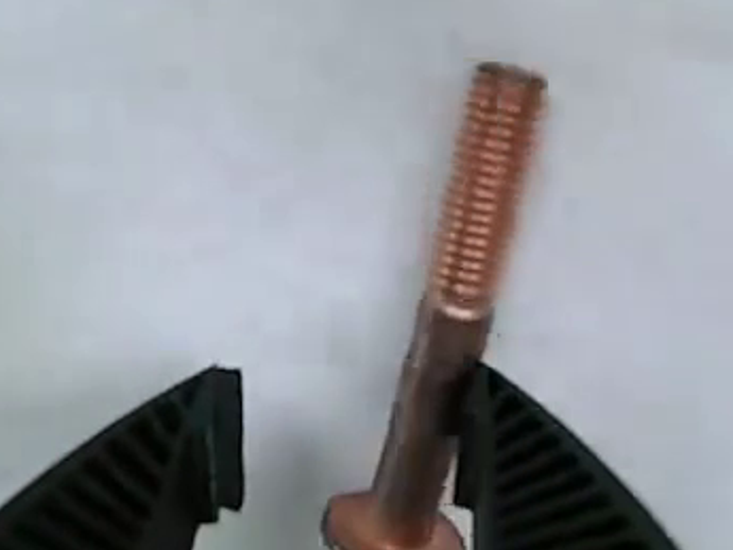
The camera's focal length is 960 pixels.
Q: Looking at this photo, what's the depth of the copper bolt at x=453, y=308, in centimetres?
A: 12.8
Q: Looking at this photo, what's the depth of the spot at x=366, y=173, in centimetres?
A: 13.1
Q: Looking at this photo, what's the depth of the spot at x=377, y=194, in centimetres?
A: 13.2
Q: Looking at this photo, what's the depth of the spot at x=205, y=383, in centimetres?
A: 12.5
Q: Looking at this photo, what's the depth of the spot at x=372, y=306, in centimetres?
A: 13.8
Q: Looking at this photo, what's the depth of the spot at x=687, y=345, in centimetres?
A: 13.7
